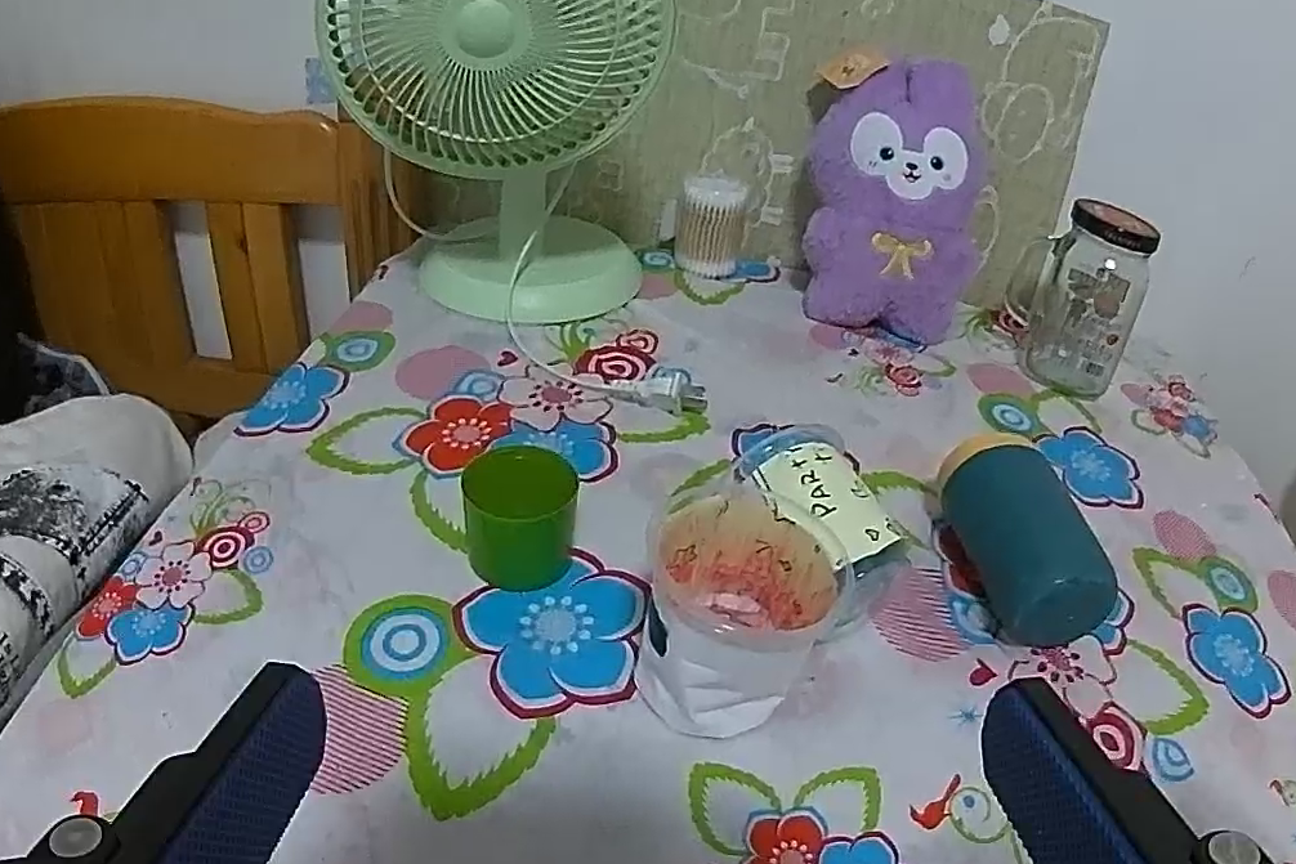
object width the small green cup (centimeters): 4.7
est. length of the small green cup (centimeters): 6.7
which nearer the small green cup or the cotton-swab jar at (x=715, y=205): small green cup
